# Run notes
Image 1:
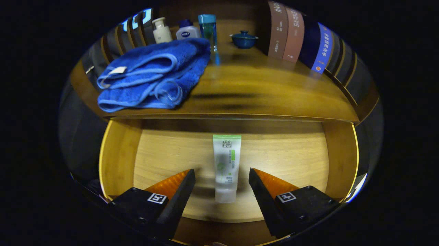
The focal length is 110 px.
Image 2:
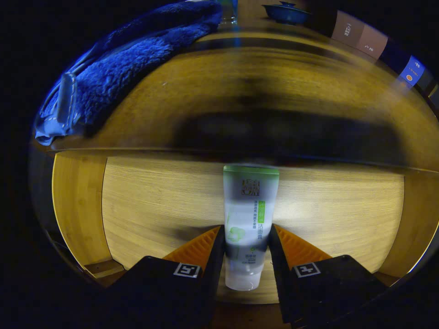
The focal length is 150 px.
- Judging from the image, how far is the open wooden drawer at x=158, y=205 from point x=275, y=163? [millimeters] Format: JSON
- {"answer_mm": 148}
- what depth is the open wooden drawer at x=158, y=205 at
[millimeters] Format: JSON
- {"answer_mm": 166}
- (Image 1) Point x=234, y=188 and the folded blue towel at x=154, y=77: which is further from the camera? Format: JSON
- {"answer": "point x=234, y=188"}
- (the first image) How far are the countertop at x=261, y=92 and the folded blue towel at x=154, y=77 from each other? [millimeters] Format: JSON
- {"answer_mm": 129}
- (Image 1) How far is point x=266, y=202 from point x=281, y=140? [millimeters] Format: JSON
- {"answer_mm": 180}
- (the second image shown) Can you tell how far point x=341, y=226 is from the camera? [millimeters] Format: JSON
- {"answer_mm": 118}
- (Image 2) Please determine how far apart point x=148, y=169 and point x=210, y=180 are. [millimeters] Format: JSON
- {"answer_mm": 86}
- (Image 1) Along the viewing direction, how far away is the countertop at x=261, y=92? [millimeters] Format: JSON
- {"answer_mm": 128}
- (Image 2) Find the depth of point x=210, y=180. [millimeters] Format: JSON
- {"answer_mm": 161}
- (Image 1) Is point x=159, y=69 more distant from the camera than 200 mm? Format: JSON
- {"answer": false}
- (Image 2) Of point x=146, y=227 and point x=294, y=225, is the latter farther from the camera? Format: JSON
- {"answer": false}
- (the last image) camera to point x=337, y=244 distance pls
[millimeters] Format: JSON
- {"answer_mm": 112}
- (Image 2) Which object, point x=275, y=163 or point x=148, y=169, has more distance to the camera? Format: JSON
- {"answer": "point x=148, y=169"}
